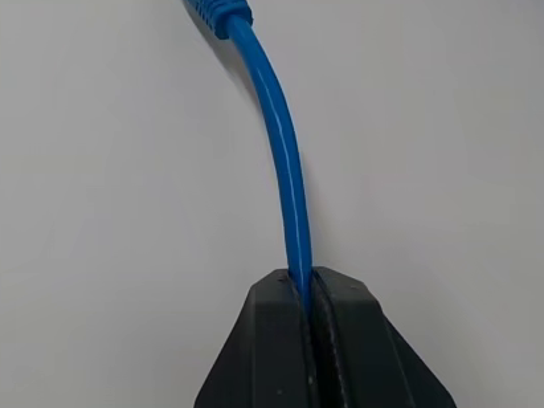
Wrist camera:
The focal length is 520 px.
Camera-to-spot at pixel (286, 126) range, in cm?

10.2 cm

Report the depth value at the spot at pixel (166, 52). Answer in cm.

13.4 cm

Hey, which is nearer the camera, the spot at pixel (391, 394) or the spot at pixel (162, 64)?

the spot at pixel (391, 394)

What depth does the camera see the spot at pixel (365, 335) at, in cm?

7.1 cm

